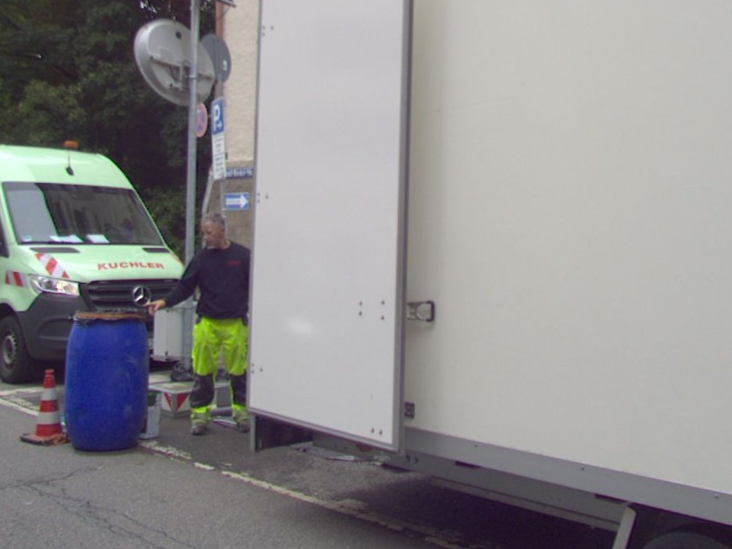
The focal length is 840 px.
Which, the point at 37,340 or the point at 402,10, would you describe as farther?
the point at 37,340

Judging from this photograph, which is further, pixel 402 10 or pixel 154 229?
pixel 154 229

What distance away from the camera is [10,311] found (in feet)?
28.9

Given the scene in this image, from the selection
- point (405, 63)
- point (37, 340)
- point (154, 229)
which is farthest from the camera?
point (154, 229)

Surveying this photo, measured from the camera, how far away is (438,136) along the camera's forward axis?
12.2 feet

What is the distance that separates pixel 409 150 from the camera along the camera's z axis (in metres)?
3.58

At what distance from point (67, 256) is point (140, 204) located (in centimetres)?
177

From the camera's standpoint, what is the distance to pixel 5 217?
8.88 metres

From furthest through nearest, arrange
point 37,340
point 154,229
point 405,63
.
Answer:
1. point 154,229
2. point 37,340
3. point 405,63

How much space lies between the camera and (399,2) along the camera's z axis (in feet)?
11.9

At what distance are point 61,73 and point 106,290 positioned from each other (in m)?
20.5

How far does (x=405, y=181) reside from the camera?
3.60 metres

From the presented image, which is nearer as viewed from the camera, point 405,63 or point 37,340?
point 405,63

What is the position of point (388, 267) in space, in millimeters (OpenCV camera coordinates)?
(96, -36, 3653)

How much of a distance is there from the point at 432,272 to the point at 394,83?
83 cm

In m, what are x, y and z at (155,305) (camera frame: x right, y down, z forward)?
(-1.97, 0.28, 7.90)

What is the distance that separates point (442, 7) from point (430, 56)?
0.72 feet

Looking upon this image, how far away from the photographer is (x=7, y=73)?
2494cm

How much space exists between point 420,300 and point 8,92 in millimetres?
24792

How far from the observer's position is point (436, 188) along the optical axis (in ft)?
12.1

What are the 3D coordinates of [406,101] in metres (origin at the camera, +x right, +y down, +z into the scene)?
(0.18, -0.74, 3.61)

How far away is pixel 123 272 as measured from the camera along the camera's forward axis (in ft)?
28.2

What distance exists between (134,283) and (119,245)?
2.88 feet
